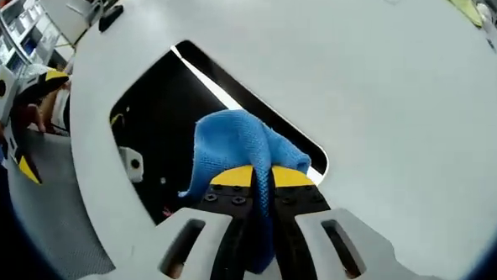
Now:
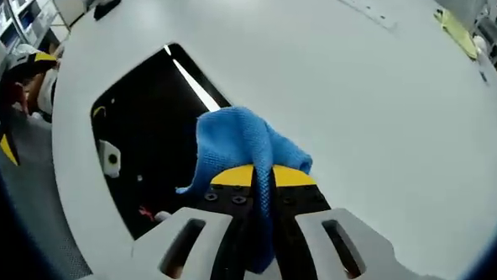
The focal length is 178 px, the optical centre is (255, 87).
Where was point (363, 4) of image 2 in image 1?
out of view
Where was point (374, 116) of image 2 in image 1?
[389, 91]
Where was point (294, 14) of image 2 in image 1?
out of view
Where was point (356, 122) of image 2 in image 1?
[372, 99]
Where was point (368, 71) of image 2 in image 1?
[378, 47]
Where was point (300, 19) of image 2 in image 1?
[304, 3]
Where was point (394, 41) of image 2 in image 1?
[399, 15]
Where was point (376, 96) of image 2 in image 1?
[389, 71]
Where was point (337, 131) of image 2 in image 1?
[354, 110]
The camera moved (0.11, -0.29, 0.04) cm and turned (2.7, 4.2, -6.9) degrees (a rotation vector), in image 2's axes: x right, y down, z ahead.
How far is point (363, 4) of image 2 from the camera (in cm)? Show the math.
Match in image 1: out of view, so can't triangulate
Estimated depth ≈ 27.3 cm
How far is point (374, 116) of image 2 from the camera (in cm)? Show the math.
Match in image 1: (389, 91)
Lens distortion: too large to triangulate
Estimated depth ≈ 15.0 cm
